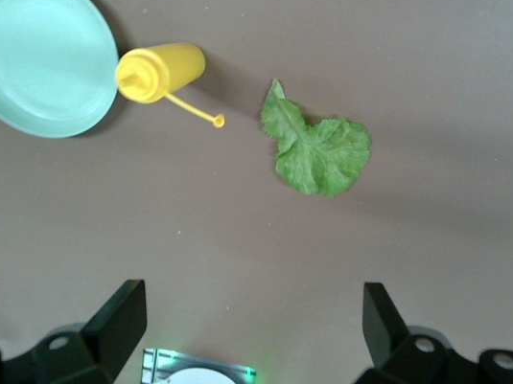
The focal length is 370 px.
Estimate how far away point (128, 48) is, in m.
0.455
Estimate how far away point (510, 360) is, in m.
0.094
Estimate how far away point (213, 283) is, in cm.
57.5
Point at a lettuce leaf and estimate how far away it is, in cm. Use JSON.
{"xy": [314, 146], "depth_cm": 47.6}
